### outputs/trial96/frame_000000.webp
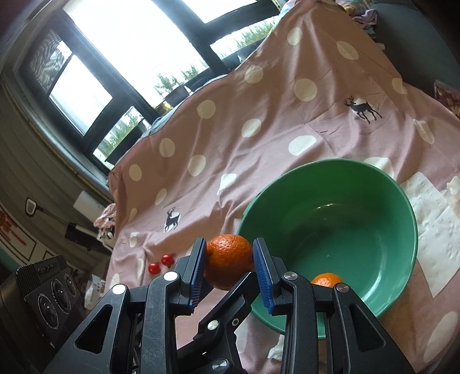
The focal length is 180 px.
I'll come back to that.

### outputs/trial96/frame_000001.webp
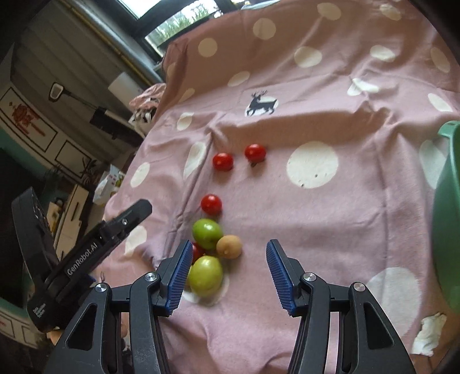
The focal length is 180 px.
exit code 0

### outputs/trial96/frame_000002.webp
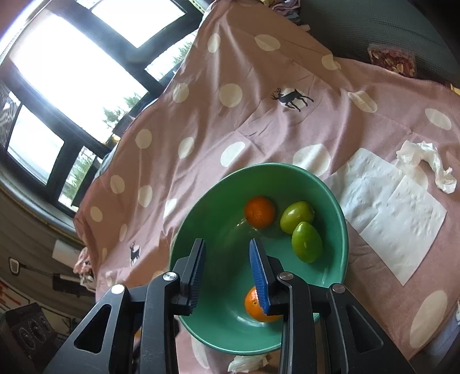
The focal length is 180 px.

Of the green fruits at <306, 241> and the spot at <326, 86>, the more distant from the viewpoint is the spot at <326, 86>.
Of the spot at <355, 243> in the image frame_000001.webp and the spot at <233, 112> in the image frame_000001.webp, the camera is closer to the spot at <355, 243> in the image frame_000001.webp.
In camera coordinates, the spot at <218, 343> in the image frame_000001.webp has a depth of 118 mm.
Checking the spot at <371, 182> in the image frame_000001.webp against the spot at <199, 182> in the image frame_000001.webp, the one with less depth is the spot at <371, 182> in the image frame_000001.webp.
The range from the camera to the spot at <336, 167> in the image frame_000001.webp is 181 mm.
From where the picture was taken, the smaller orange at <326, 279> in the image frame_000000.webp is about 149 mm away.
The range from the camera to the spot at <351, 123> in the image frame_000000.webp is 304 mm.
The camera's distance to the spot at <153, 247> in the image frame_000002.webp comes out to 341 mm.
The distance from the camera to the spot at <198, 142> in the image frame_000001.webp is 282 mm.
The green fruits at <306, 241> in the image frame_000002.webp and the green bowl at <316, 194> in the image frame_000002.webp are 48 mm apart.
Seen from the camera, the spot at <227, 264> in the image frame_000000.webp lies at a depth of 109 mm.
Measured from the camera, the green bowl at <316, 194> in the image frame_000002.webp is 158 mm away.
